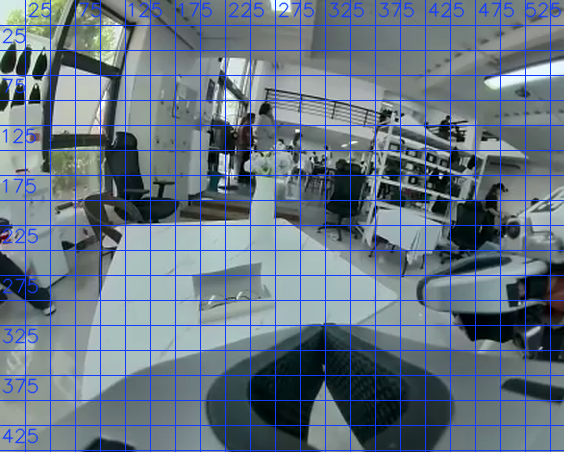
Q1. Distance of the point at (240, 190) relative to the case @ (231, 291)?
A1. 3.83 m.

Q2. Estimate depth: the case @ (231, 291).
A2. 0.46 m.

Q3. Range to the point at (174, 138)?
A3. 2.55 m.

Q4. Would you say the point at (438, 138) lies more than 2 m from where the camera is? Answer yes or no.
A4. Yes.

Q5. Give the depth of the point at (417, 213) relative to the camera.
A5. 2.86 m.

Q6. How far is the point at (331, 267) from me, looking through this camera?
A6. 0.63 m.

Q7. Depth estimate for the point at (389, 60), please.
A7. 2.37 m.

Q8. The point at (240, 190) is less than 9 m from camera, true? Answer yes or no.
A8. Yes.

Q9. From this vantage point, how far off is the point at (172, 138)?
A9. 2.49 m.

